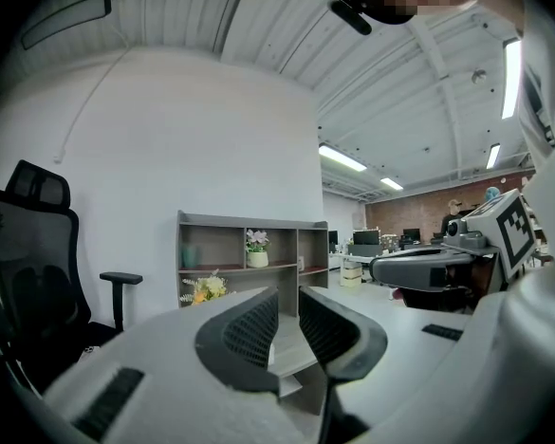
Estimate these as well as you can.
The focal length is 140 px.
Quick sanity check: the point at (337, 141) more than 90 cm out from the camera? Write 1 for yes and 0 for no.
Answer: 1
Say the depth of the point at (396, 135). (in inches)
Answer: Its depth is about 68.2 in.
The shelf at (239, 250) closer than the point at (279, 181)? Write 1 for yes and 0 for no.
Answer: 1
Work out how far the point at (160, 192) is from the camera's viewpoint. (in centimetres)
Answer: Approximately 63.2 cm.
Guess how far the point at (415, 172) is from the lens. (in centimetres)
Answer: Roughly 269.6 cm.
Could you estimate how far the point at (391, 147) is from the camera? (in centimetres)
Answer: Roughly 207.4 cm.
